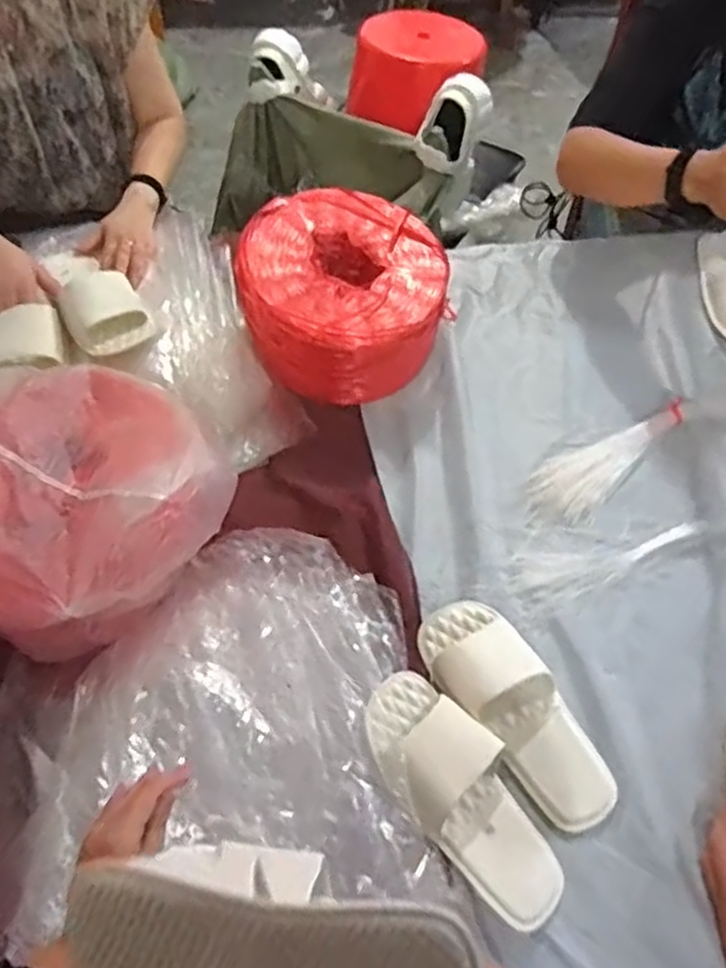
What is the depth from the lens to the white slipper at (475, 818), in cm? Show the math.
Edges: (378, 684), (555, 910)
True size across the line of sight ~ 27.0 cm
Size in pixels = sqrt((555 - 378)**2 + (910 - 684)**2) = 287 px
Focal length ~ 720 px
Distance = focal length * true size / size in pixels = 720 * 27.0 / 287 = 67.7 cm
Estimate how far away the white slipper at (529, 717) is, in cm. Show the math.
Edges: (436, 610), (607, 818)
True size across the line of sight ~ 27.0 cm
Size in pixels = sqrt((607 - 436)**2 + (818 - 610)**2) = 269 px
Distance = focal length * true size / size in pixels = 720 * 27.0 / 269 = 72.3 cm
